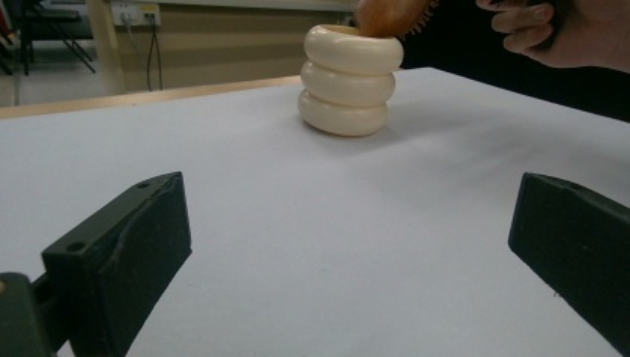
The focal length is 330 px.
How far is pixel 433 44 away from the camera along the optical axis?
100.4 centimetres

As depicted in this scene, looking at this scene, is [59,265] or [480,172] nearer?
[59,265]

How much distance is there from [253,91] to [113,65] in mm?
1328

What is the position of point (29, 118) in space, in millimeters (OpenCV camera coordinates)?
(-281, -59, 318)

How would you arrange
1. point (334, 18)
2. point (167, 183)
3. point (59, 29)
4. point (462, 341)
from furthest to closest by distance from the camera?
point (59, 29) → point (334, 18) → point (462, 341) → point (167, 183)

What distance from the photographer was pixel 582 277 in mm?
77

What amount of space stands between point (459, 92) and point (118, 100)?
0.52 metres

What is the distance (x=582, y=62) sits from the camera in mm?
307

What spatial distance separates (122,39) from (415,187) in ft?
4.79

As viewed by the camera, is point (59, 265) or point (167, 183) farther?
point (167, 183)

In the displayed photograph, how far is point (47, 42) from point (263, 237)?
4.33 metres

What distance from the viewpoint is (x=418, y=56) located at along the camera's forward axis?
1062mm

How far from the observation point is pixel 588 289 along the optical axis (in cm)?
7.6

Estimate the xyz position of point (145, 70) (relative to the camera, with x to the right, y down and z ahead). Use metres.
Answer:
(-0.737, -0.470, 1.406)

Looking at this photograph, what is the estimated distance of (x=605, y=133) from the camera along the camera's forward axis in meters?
0.44

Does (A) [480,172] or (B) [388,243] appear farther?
(A) [480,172]

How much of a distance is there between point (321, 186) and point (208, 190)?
0.09 meters

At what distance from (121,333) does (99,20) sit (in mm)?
1735

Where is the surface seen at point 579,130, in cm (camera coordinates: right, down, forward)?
(36.7, -6.7, 44.9)

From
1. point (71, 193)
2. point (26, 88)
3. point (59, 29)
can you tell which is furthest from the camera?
point (59, 29)

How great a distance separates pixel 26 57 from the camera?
9.304 ft

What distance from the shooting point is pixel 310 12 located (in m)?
1.75

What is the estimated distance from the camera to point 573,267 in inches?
3.11
